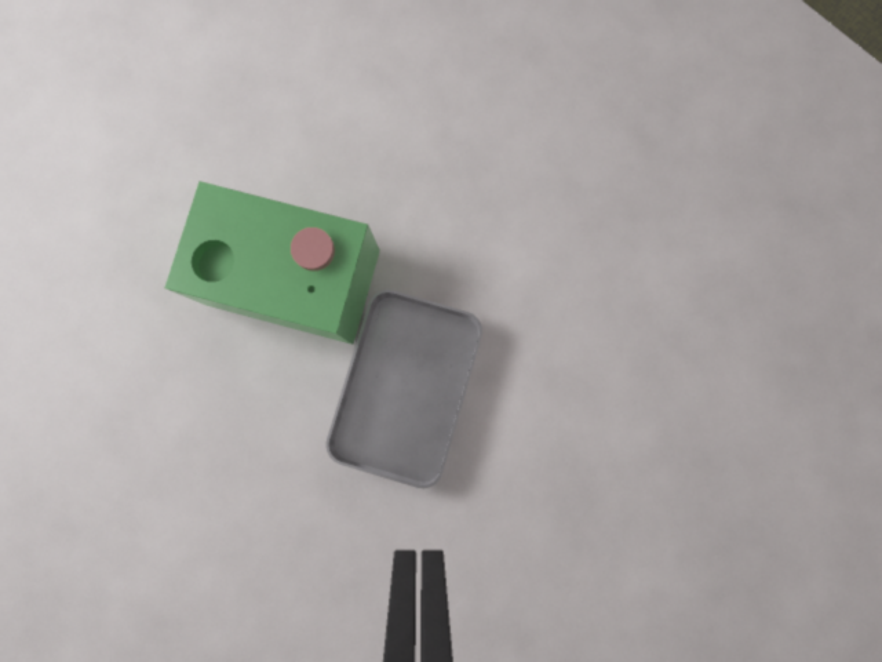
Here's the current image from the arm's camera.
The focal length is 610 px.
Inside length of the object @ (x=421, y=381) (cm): 11 cm
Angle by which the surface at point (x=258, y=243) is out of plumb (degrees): 90 deg
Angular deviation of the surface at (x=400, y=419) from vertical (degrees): 90 deg
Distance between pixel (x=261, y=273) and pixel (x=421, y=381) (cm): 13 cm
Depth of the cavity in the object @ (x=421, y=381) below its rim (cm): 2 cm
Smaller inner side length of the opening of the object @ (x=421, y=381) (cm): 7 cm
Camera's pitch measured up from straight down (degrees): 7 deg
